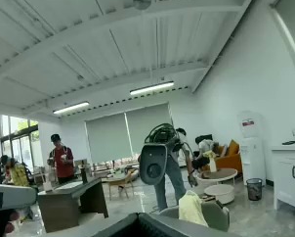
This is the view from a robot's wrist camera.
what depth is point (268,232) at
About 3.0 ft

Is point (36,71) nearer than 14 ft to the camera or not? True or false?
True

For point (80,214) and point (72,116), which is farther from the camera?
Point (72,116)

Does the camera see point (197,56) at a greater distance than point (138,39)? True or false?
True

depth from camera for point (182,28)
About 7.7 ft

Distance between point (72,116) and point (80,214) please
About 12.1 ft

